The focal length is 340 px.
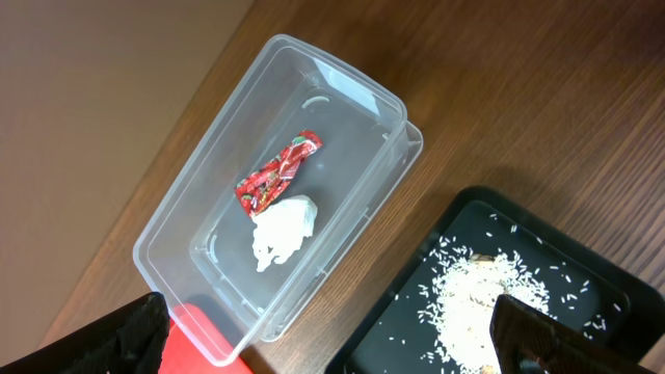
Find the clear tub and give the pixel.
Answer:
(178, 219)

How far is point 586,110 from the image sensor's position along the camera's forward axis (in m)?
0.338

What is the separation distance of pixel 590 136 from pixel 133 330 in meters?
0.407

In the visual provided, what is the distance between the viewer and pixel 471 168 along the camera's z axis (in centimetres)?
37.0

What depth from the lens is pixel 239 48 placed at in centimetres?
52.2

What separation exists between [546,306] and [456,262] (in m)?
0.090

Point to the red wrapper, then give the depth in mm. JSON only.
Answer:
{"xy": [275, 172], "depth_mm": 435}

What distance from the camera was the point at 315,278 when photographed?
0.415m

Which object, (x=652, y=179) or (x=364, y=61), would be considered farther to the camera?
(x=364, y=61)

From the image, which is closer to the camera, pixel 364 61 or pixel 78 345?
pixel 78 345

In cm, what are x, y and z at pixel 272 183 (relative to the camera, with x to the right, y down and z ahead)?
(-7.3, -0.3, 43.4)

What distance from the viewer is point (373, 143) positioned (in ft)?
1.359

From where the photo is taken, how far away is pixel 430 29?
41.3 centimetres

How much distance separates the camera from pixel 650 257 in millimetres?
302

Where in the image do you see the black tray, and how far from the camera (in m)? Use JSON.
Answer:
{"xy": [410, 327], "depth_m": 0.364}

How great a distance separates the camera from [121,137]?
19.03 inches

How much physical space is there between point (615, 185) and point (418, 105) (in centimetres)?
21.0

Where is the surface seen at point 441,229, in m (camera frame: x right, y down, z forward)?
(0.122, 0.047, 0.369)

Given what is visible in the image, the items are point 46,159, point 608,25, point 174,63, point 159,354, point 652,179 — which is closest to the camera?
point 159,354

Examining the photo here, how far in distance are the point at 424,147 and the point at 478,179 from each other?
0.227ft
